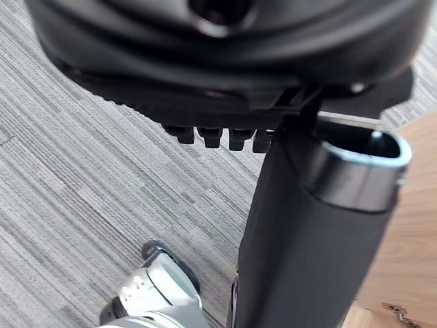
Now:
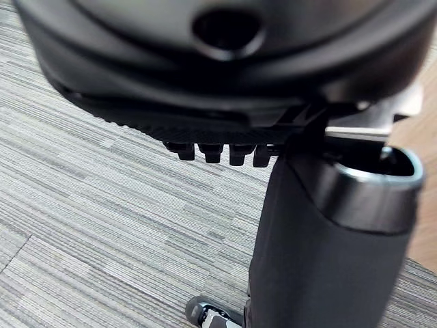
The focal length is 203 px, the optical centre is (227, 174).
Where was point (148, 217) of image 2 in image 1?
[131, 160]
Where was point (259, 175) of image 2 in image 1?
[243, 160]
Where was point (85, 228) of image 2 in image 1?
[68, 149]
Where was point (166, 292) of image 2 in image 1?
[130, 229]
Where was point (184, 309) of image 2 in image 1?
[140, 248]
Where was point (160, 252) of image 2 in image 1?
[134, 195]
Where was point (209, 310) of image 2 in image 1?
[162, 253]
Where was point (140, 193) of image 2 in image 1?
[130, 136]
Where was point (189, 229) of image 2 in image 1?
[166, 184]
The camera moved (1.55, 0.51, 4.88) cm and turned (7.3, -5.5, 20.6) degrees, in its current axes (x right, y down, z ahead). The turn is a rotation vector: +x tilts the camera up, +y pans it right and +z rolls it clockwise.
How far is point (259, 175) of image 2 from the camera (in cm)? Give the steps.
Same point in image 1: (243, 160)
Lens distortion: small
Without the rotation = (243, 160) rotated by (-7.3, 5.5, -20.6) degrees = (261, 177)
Shift in x = 261 − 259 = 2 px, too small to triangulate
Depth ≈ 64.9 cm
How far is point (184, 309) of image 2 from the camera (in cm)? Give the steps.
Same point in image 1: (140, 248)
Lens distortion: small
Without the rotation = (140, 248) rotated by (-7.3, 5.5, -20.6) degrees = (194, 300)
Shift in x = 194 − 184 = 10 px
Pixels from centre = 194 − 227 = -33 px
Depth = (focal length × move right − pixels from centre × move ahead) ÷ shift = (203 × 1.55 − (-33) × 4.88) ÷ 10 = (314.65 − (-161.04)) ÷ 10 = 475.69 ÷ 10 = 47.6 cm
